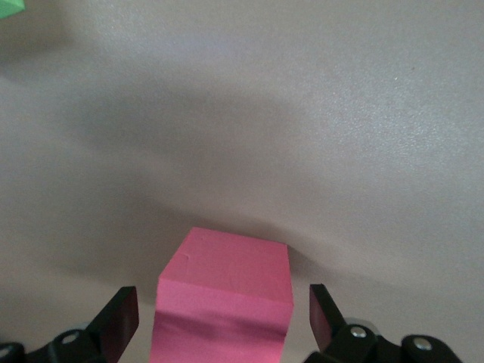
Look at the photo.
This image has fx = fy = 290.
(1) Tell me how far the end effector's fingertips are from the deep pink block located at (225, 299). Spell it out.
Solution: Four centimetres
